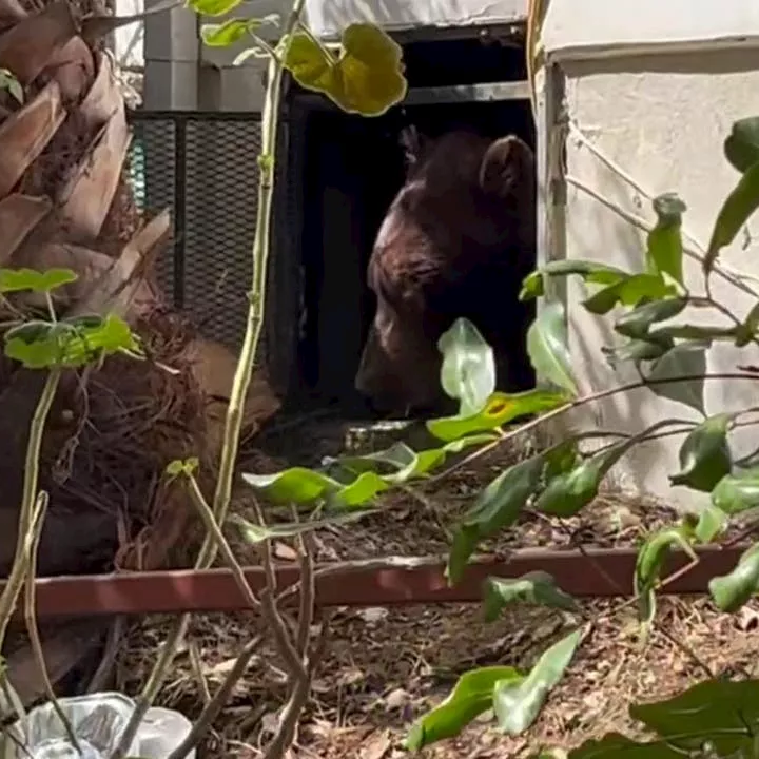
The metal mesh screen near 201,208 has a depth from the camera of 4.21m.
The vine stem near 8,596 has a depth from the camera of 2.33m.
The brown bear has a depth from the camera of 3.98m.
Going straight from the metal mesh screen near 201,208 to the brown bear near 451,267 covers 0.50m.
